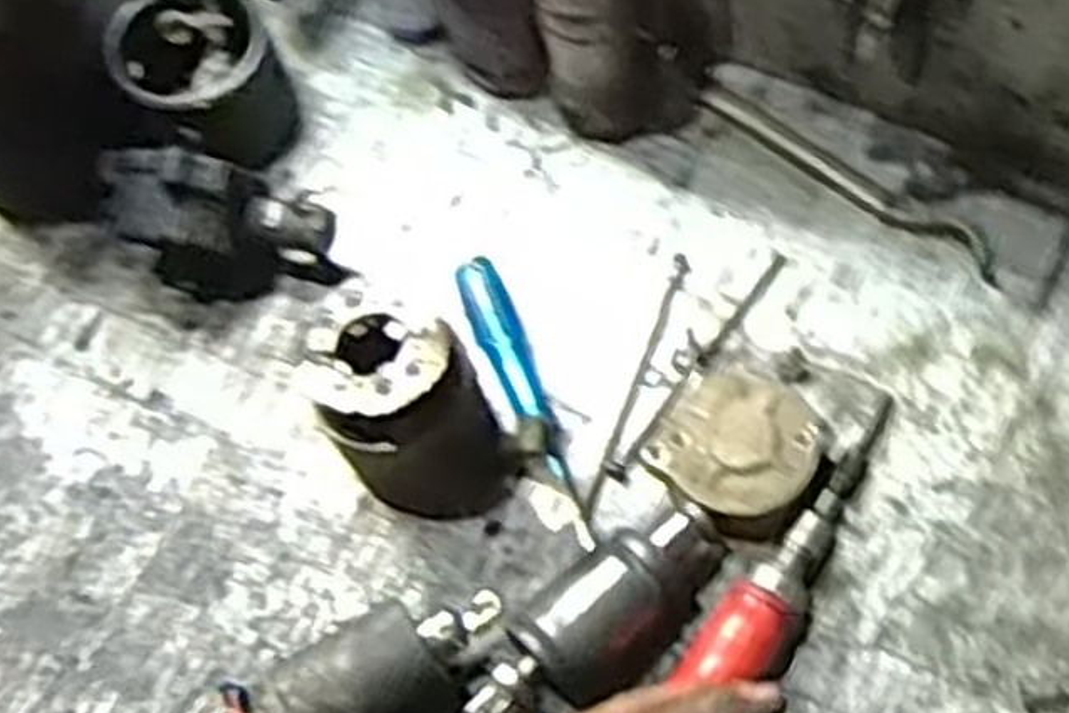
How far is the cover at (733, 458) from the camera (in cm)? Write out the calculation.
Edge pixels: (675, 401), (808, 491)
Real span ≈ 8.4 cm
Span in the image = √((808 - 675)² + (491 - 401)²) = 161 px
Focal length ≈ 1320 px
Depth = focal length · real span / span in the image = 1320 · 8.4 / 161 = 68.9 cm
